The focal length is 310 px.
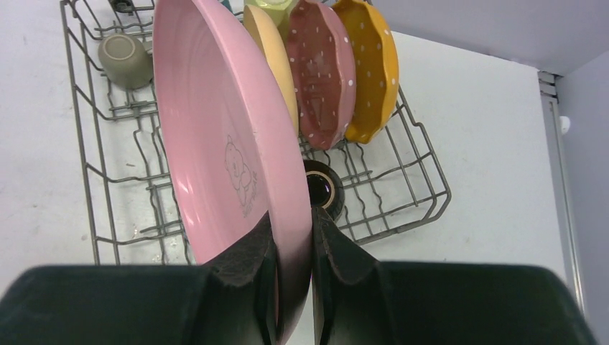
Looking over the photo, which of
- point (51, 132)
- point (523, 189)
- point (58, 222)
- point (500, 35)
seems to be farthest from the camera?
point (500, 35)

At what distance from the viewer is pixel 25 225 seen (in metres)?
0.395

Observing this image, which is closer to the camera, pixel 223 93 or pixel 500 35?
pixel 223 93

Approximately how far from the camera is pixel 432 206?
0.501 m

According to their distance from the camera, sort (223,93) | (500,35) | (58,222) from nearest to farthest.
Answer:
(223,93), (58,222), (500,35)

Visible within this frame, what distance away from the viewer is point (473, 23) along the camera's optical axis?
22.34 inches

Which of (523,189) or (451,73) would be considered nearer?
(523,189)

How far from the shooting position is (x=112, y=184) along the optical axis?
0.429 m

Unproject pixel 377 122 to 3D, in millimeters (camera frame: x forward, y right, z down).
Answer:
(386, 93, -61)

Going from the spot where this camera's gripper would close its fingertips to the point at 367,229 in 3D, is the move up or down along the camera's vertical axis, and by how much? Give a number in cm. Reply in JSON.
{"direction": "down", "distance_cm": 6.9}

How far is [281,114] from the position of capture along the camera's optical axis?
4.14 inches

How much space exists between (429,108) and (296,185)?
20.75 inches

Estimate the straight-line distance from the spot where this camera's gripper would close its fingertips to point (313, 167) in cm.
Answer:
27.1

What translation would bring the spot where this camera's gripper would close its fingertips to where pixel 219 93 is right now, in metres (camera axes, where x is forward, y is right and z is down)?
(0.036, -0.046, -0.065)

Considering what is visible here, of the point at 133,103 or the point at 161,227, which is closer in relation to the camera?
the point at 161,227

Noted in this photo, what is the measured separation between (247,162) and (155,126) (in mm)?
347

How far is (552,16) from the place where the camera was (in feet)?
1.748

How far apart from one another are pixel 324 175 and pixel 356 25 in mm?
188

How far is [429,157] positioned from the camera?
20.96 inches

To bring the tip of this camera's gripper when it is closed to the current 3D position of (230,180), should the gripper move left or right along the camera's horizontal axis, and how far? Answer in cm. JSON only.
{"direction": "left", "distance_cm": 4.3}

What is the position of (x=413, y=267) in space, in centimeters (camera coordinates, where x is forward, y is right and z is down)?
(3.4, 1.2, 1.0)

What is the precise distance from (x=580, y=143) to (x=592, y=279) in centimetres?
25.5

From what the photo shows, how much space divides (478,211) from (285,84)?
15.92 inches

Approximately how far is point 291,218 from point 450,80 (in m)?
0.597

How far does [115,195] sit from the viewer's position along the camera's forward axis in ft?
1.395

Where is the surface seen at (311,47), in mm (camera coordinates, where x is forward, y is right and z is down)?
(415, 12, -165)

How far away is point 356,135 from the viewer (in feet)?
1.445
